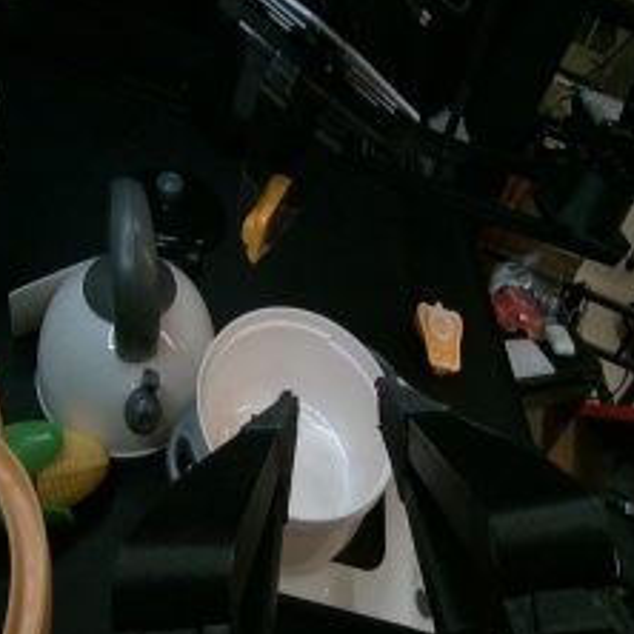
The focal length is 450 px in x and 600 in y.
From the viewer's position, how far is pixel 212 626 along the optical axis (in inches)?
2.70

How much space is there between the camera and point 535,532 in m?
0.070

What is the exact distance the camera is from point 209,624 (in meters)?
0.069

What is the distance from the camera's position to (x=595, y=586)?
0.227 feet

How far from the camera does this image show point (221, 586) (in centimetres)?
6.8

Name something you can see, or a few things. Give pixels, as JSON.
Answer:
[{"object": "bowl", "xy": [332, 449]}]

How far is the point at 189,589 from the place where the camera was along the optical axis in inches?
2.70

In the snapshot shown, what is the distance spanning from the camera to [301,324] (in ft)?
1.009

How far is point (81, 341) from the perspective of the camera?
27.0 centimetres
